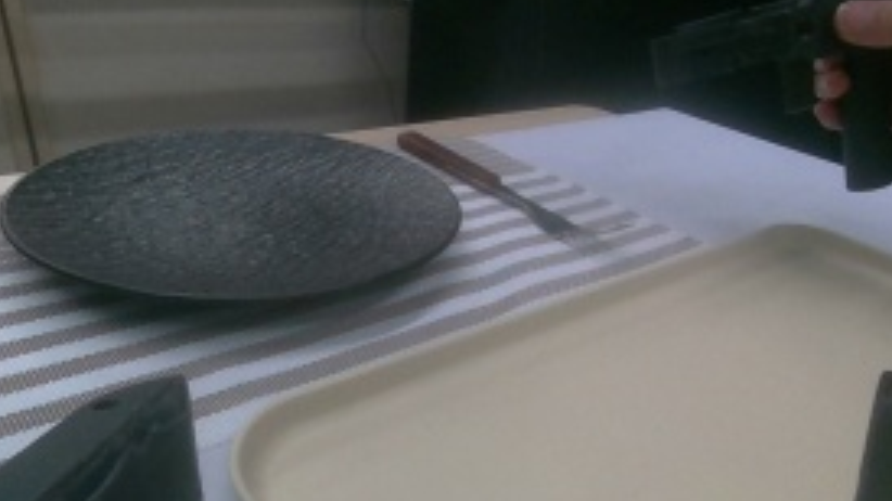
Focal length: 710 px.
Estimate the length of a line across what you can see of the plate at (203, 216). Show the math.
True span ≈ 20.4 cm
Opposite edges: (1, 216), (460, 216)
Span in pixels = 460 - 1 = 459 px
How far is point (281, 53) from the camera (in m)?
1.59
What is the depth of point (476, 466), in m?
0.23
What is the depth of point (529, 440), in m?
0.24
